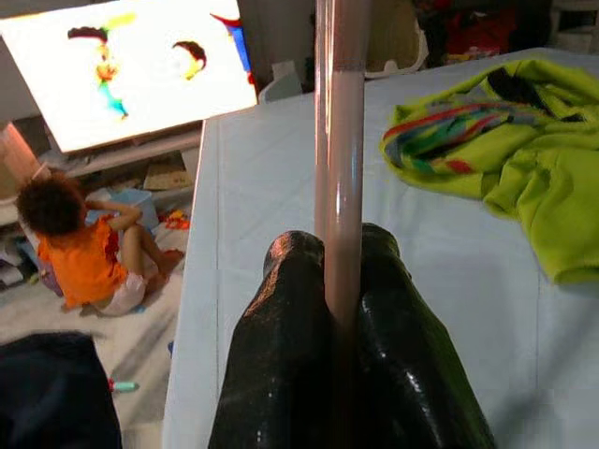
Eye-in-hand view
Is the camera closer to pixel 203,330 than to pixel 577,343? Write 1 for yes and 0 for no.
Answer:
0
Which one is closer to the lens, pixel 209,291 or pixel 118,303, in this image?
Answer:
pixel 209,291
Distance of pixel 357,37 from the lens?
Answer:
6.7 centimeters
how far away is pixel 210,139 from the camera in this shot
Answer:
61.1 centimeters
